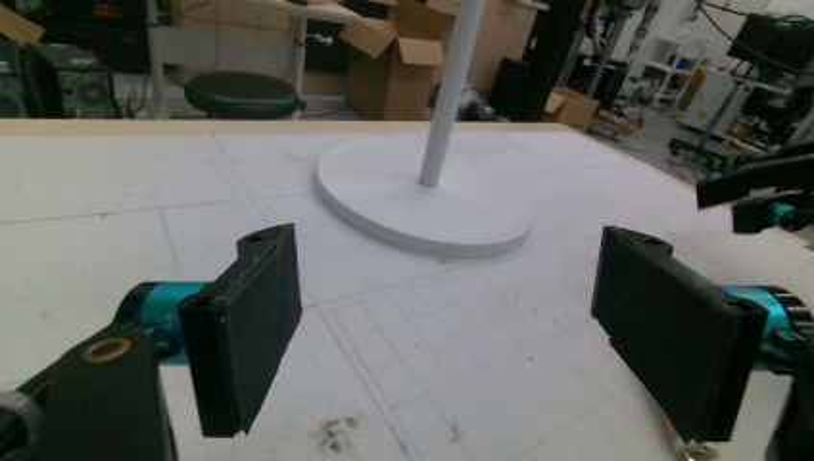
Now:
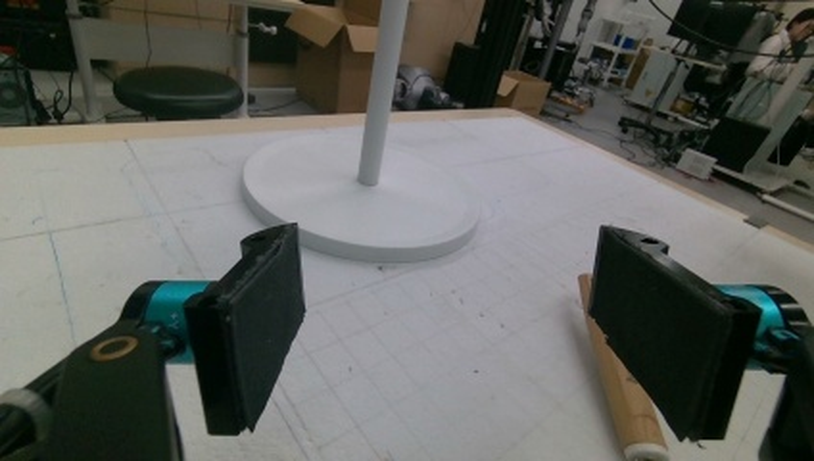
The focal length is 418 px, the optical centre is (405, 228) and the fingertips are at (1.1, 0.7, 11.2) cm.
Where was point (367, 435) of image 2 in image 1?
[434, 401]
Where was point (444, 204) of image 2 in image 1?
[499, 208]
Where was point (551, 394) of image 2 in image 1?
[602, 386]
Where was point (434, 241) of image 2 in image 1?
[490, 240]
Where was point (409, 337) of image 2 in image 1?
[469, 323]
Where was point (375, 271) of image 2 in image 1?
[437, 264]
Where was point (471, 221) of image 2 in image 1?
[524, 226]
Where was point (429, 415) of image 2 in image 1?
[489, 392]
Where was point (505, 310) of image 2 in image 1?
[558, 308]
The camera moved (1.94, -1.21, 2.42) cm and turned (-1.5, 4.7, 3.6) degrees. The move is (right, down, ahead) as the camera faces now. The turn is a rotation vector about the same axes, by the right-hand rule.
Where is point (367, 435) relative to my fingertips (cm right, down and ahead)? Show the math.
In image 1: (434, 401)
Lens distortion: small
With the camera's turn undone = (434, 401) rotated by (1.5, -4.7, -3.6) degrees = (410, 387)
Parallax in y = 387 - 435 = -48 px
Pixels from centre = 387 - 228 = 159 px
Depth = (focal length * move down - pixels from centre * move ahead) / parallax = (418 * (-1.21) - 159 * 2.42) / (-48) = (-505.78 - 384.78) / (-48) = -890.56 / (-48) = 18.6 cm
Right of the camera = (x - centre x) * depth / focal length = (367 - 405) * 18.6 / 418 = -1.7 cm
Down from the camera = (y - centre y) * depth / focal length = (435 - 228) * 18.6 / 418 = 9.2 cm
From the fingertips = (right, down, depth) - fingertips = (-1.7, 9.2, 18.6) - (1.1, 0.7, 11.2) = (-2.8, 8.5, 7.4) cm
Would closing now pinch that exact spot? no
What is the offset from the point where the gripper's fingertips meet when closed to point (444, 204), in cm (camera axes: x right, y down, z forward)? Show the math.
In image 1: (499, 208)
Lens distortion: small
With the camera's turn undone = (499, 208) rotated by (1.5, -4.7, -3.6) degrees = (462, 193)
Parallax in x = 462 - 444 = 18 px
Pixels from centre = 462 - 405 = 57 px
Depth = (focal length * move right - pixels from centre * move ahead) / parallax = (418 * 1.94 - 57 * 2.42) / 18 = (810.92 - 137.94) / 18 = 672.98 / 18 = 37.4 cm
Right of the camera = (x - centre x) * depth / focal length = (444 - 405) * 37.4 / 418 = 3.5 cm
Down from the camera = (y - centre y) * depth / focal length = (204 - 228) * 37.4 / 418 = -2.1 cm
From the fingertips = (right, down, depth) - fingertips = (3.5, -2.1, 37.4) - (1.1, 0.7, 11.2) = (2.4, -2.8, 26.2) cm
Would closing now pinch that exact spot? no
